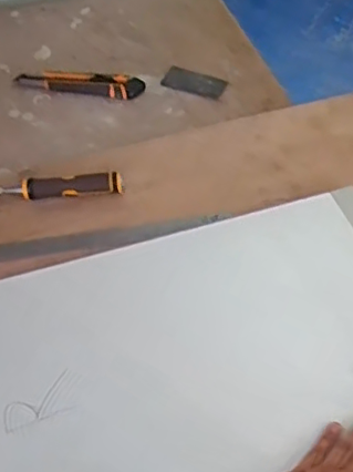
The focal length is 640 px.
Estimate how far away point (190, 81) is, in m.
1.044
